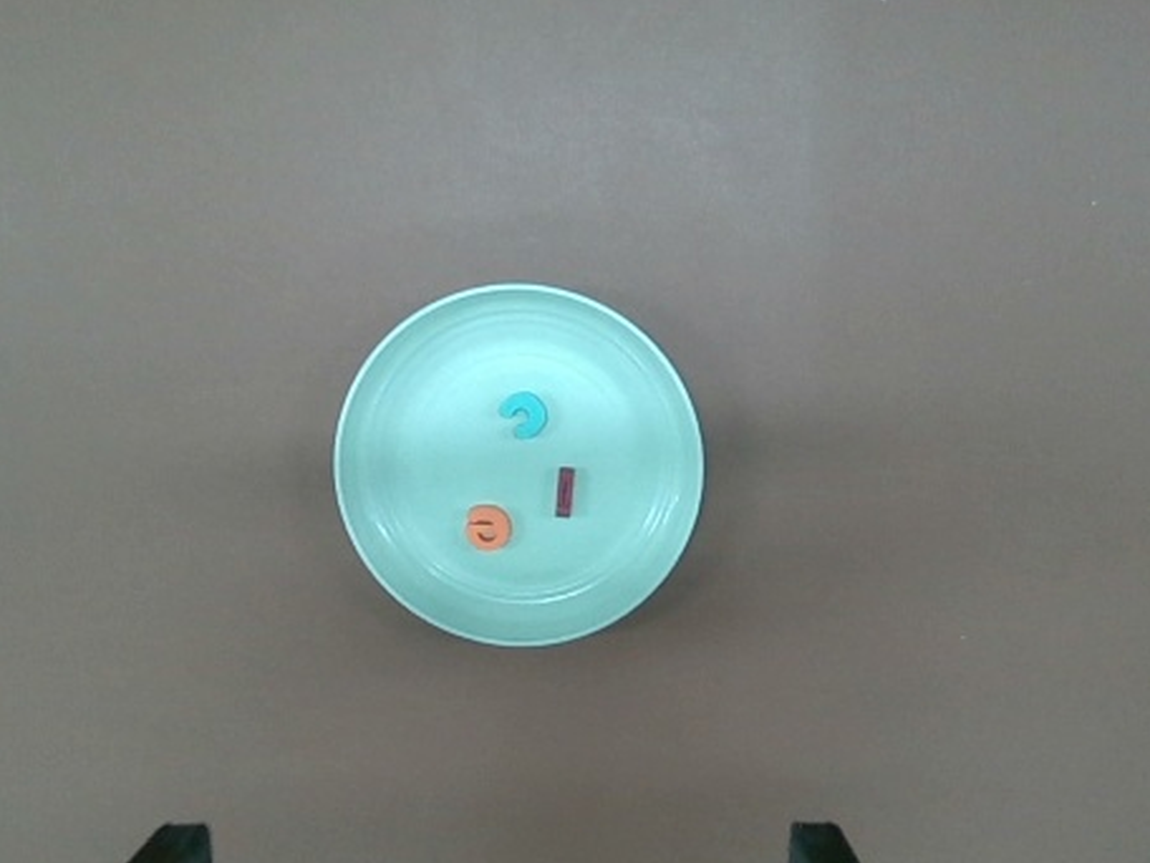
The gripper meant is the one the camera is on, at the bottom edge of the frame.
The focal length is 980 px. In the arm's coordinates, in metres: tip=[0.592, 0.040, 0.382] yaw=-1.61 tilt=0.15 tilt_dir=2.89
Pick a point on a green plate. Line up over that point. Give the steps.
Green plate: pixel (515, 407)
Spot straight below the gripper: (568, 425)
Offset right in the picture ≈ -0.028 m
Offset up in the picture ≈ 0.011 m
Picture right, in the arm's axes = (cos(yaw), sin(yaw)) = (cos(-1.61), sin(-1.61)) = (-0.039, -0.999)
Picture up, in the arm's axes = (-sin(yaw), cos(yaw)) = (0.999, -0.039)
Move = offset right × picture right + offset up × picture up = -0.028 × (-0.039, -0.999) + 0.011 × (0.999, -0.039) = (0.012, 0.028) m
New position = tip + move = (0.592, 0.040) + (0.012, 0.028) = (0.604, 0.068) m
Distance to move = √(0.012² + 0.028²) = 0.030 m
Lined up before moving (within 0.02 m)? 0.030 ≥ 0.02, so no
